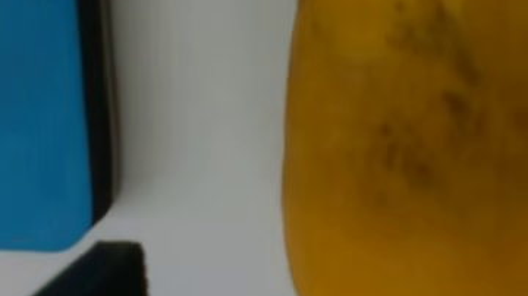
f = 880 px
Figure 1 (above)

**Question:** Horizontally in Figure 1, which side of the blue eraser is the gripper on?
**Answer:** right

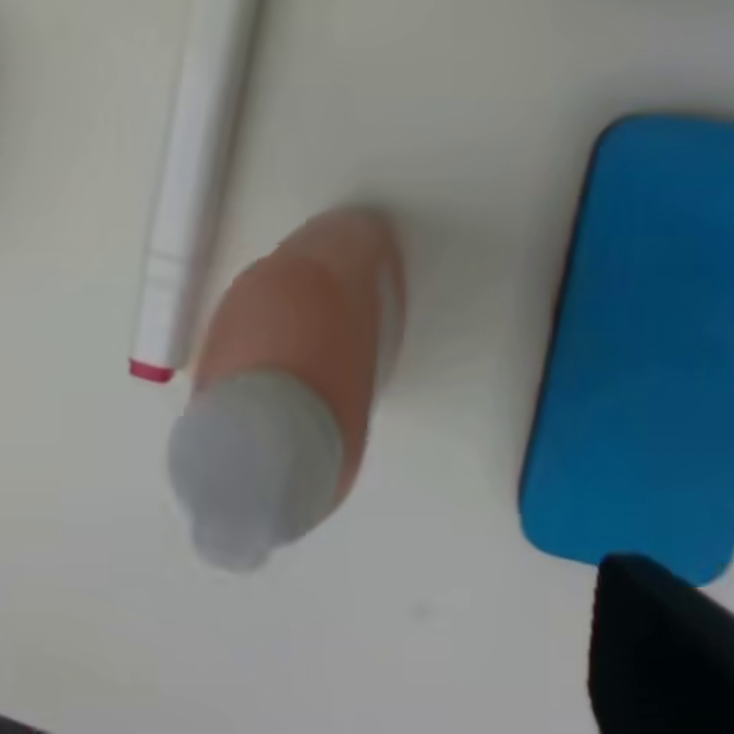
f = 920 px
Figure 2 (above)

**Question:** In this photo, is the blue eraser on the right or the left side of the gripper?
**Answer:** right

